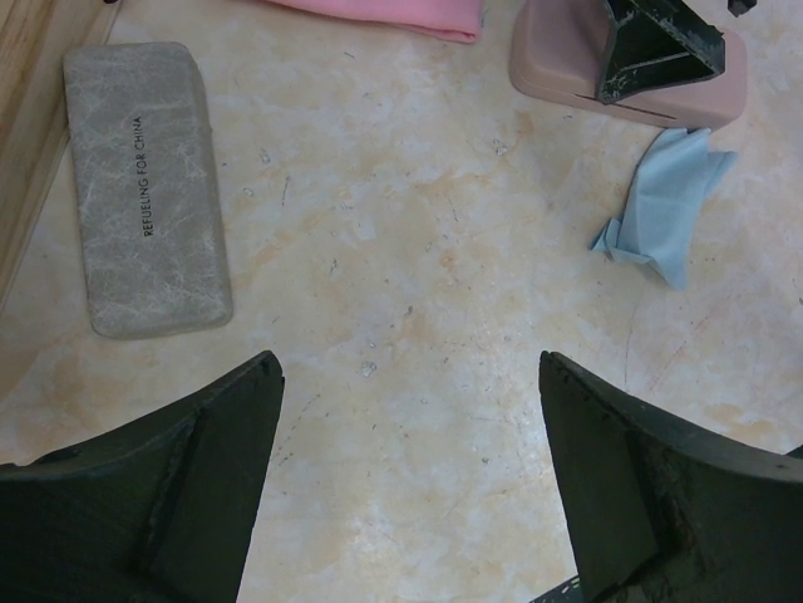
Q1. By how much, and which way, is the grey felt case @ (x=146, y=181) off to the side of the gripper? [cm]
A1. Left: 14.0 centimetres

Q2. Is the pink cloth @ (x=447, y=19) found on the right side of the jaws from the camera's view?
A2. Yep

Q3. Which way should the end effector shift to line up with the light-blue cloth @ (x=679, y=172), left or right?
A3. Right

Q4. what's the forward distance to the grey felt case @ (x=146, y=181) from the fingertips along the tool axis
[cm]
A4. 13.0 centimetres

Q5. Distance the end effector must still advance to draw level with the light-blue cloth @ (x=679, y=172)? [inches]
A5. 8.3 inches

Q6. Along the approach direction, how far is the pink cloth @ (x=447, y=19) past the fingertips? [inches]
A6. 10.5 inches

